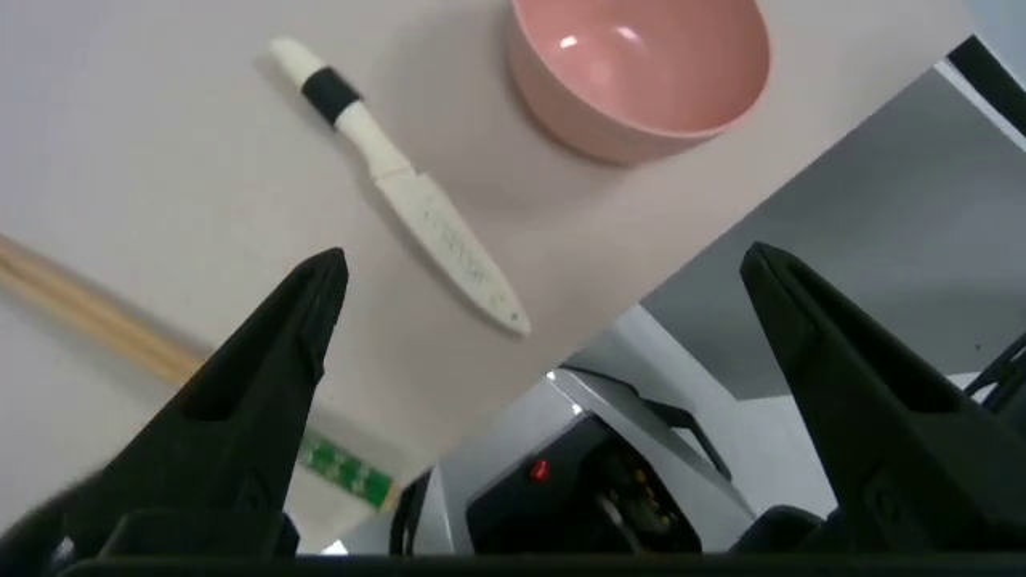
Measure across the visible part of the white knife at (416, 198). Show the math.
Physical span ≈ 21.2 cm
Opposite edges: (288, 38), (525, 334)
Apparent span = √((525 - 288)² + (334 - 38)²) = 379 px
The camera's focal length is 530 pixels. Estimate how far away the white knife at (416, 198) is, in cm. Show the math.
Distance from the camera = focal length · physical span / apparent span = 530 · 21.2 / 379 = 29.6 cm
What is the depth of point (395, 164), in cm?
28.7
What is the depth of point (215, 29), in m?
0.298
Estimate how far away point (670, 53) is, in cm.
33.5
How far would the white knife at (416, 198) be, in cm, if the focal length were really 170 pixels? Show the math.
Distance from the camera = focal length · physical span / apparent span = 170 · 21.2 / 379 = 9.5 cm
